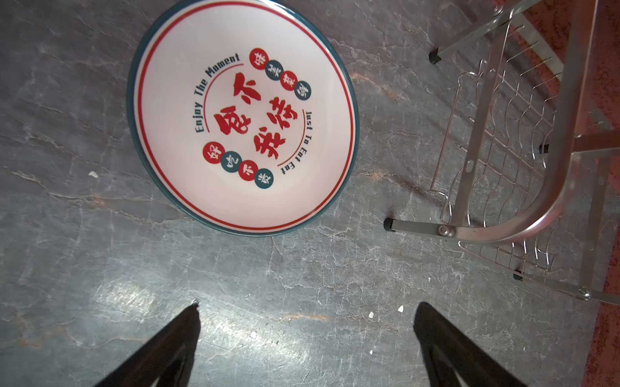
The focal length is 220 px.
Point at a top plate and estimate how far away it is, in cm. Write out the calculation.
Location: (242, 105)
Opposite edges: (128, 117), (357, 117)
Span in the image = 357 - 128 = 229 px
Real span: about 19.5 cm
Depth = focal length * real span / span in the image = 220 * 19.5 / 229 = 18.7 cm
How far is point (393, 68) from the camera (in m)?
0.280
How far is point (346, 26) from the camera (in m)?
0.252
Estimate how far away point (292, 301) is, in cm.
23.1
